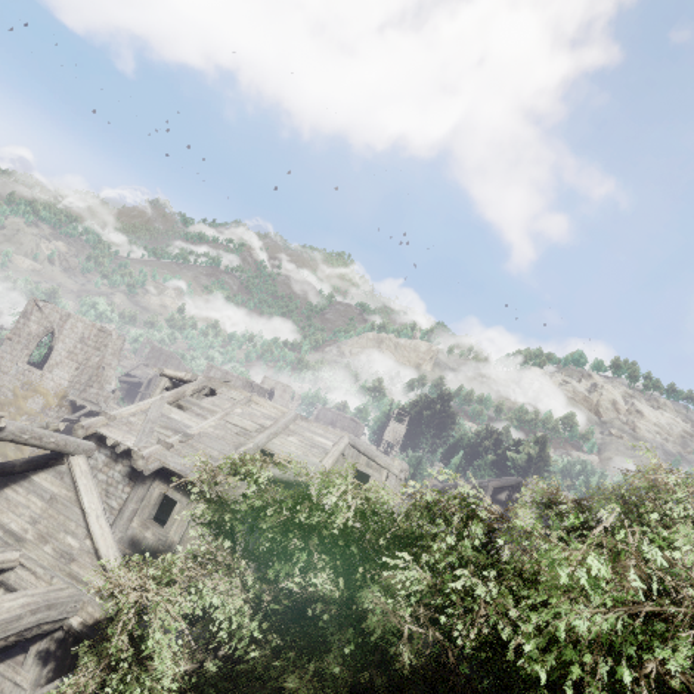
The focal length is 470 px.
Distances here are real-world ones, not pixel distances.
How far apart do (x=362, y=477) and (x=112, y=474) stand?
1158cm

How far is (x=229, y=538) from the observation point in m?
9.38

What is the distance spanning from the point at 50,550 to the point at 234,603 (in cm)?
711

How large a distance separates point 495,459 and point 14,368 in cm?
6862

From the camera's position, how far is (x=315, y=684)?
5.79 metres

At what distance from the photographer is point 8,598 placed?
947cm

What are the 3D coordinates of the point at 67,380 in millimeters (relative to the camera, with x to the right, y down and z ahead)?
(-18094, 2133, 30032)

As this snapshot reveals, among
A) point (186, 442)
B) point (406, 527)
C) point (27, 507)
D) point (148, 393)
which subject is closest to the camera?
point (406, 527)

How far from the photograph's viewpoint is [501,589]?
5.10m

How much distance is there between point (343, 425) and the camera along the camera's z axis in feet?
167

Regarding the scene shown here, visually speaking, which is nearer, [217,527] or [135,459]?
[217,527]

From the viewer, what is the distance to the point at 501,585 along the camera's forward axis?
5.33 m

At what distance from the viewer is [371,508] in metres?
7.49

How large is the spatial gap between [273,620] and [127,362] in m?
56.7

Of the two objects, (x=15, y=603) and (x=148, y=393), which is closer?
(x=15, y=603)

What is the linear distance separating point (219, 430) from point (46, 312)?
21837 mm

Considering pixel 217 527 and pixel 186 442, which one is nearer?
pixel 217 527

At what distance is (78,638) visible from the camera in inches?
417

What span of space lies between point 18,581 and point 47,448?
3.20m

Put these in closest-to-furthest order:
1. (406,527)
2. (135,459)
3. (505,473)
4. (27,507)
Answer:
(406,527)
(27,507)
(135,459)
(505,473)

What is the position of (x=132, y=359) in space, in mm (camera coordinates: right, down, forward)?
(-27056, 1553, 58586)

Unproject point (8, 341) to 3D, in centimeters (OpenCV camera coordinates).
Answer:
(-2296, -36, 3127)

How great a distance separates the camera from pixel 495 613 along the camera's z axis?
203 inches
